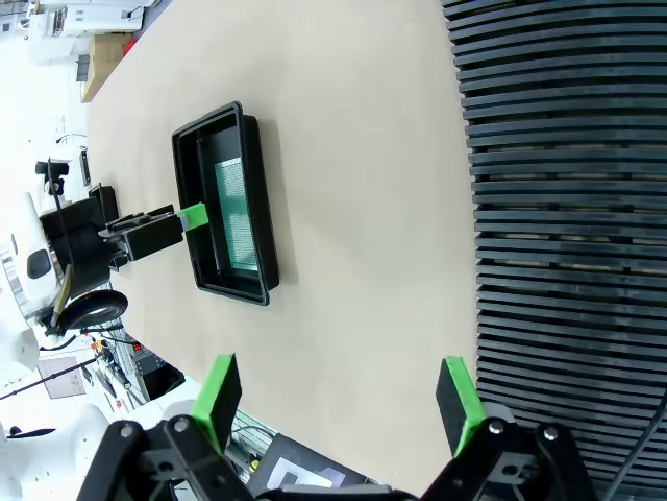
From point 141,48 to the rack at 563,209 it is 0.607 m.
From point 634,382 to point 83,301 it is 0.474 m.
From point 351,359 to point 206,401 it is 0.237 m.
